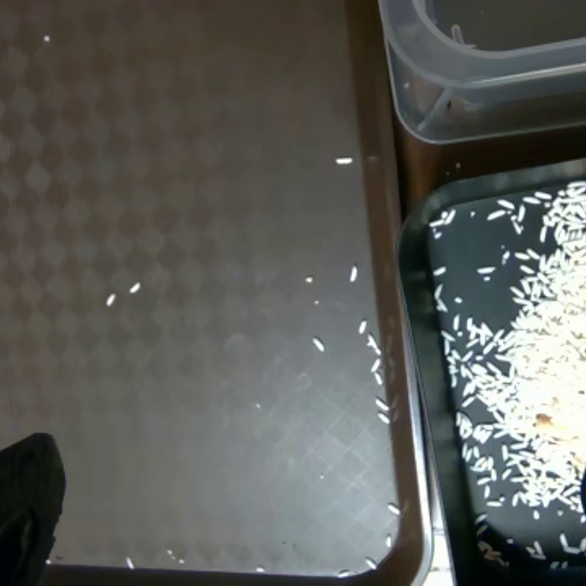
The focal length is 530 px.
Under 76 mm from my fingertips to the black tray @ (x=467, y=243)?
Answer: No
